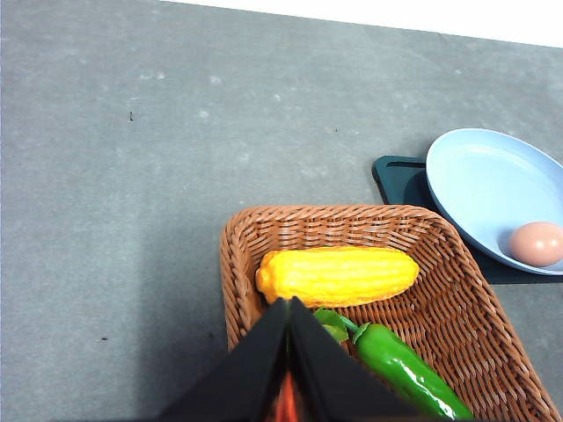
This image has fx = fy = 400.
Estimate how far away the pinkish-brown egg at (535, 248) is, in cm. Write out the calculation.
True span: about 4.5 cm
Endpoints: (535, 221), (535, 266)
Span in pixels = 266 - 221 = 45 px
Distance = focal length * true span / span in pixels = 400 * 4.5 / 45 = 40.0 cm
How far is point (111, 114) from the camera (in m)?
0.437
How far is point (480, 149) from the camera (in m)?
0.518
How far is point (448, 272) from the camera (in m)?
0.327
